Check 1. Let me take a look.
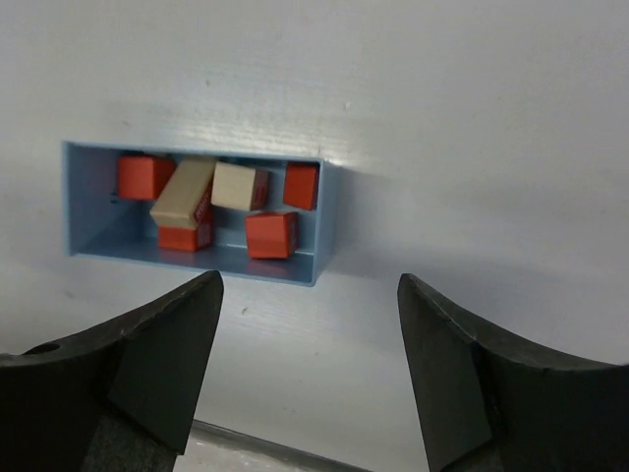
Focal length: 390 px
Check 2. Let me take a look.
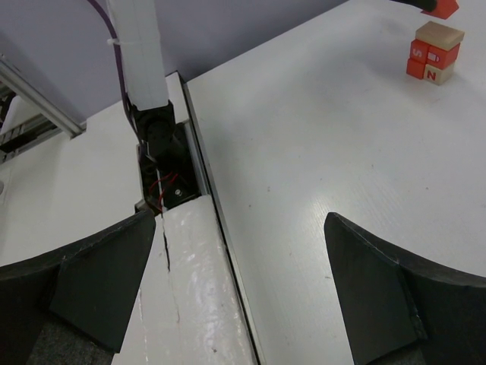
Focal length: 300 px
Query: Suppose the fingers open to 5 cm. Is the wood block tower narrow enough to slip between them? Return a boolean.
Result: false
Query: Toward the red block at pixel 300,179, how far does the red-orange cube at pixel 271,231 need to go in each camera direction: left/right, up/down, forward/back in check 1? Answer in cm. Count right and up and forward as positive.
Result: (1.9, 3.6, 0.4)
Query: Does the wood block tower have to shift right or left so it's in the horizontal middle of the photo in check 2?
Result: left
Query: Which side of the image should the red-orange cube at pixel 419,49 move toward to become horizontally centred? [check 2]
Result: left
